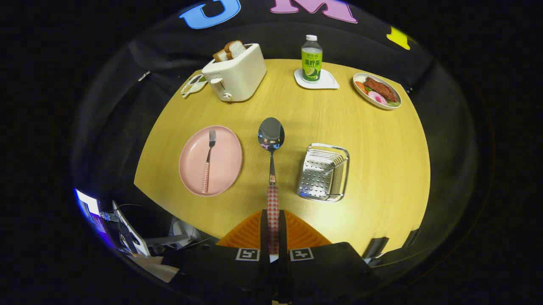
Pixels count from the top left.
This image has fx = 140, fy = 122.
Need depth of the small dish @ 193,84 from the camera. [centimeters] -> About 50.4cm.
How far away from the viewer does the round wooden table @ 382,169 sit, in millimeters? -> About 274mm.
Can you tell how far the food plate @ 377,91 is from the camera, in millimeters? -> About 322mm.
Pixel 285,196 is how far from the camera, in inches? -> About 11.6in.
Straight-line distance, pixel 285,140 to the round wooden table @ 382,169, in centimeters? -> About 26.6cm.
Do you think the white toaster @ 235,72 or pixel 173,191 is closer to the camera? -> The white toaster @ 235,72.
